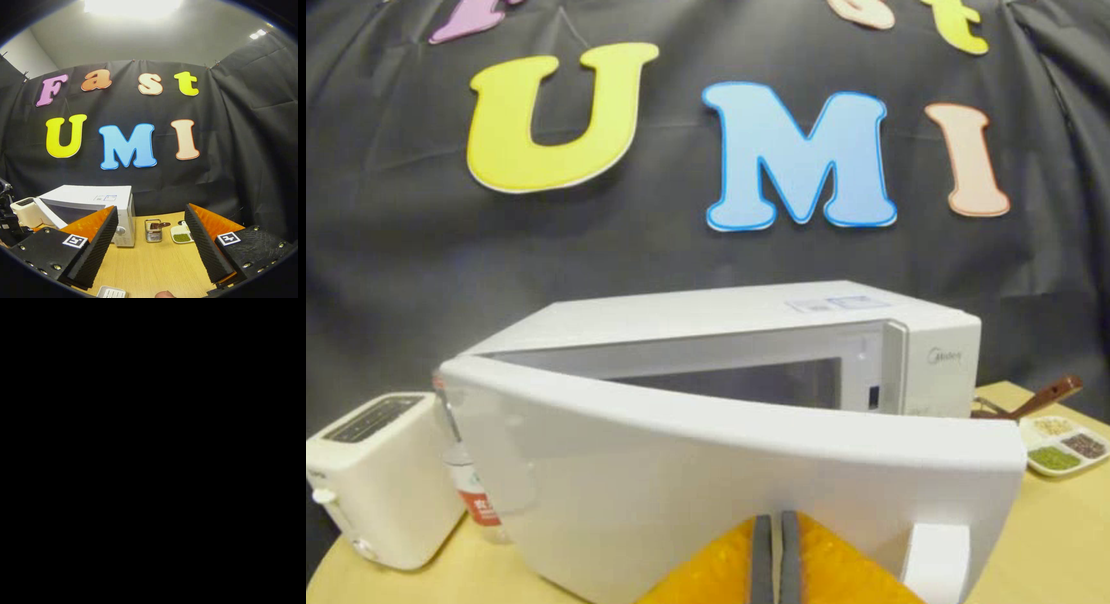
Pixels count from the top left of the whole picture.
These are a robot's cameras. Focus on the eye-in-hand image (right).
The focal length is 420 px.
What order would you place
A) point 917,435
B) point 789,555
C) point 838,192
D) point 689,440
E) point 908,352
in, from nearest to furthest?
1. point 789,555
2. point 917,435
3. point 689,440
4. point 908,352
5. point 838,192

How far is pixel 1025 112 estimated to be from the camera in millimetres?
758

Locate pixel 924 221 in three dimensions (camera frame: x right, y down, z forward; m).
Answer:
(0.419, -0.188, 0.720)

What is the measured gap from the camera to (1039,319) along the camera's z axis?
0.73m

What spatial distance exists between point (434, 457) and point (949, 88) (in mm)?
1244

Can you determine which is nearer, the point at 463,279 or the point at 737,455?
the point at 737,455

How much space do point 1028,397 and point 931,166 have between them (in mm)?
574

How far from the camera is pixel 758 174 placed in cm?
68.1

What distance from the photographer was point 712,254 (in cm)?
68.4

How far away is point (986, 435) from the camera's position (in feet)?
0.38

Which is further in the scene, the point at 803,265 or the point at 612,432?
the point at 803,265

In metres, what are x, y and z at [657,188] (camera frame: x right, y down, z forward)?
(-0.086, -0.210, 0.651)

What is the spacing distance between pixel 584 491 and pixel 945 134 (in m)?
0.95

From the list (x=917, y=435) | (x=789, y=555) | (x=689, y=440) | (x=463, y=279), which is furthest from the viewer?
(x=463, y=279)

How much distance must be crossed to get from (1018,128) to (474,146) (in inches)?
47.72

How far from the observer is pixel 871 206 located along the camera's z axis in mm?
708

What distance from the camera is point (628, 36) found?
24.25 inches

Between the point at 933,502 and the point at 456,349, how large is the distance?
2.307 ft

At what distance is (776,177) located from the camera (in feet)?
2.25

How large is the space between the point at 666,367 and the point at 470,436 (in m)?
0.16

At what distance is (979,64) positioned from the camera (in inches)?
29.35

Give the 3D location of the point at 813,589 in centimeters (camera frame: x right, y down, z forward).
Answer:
(2.5, 8.8, 8.3)
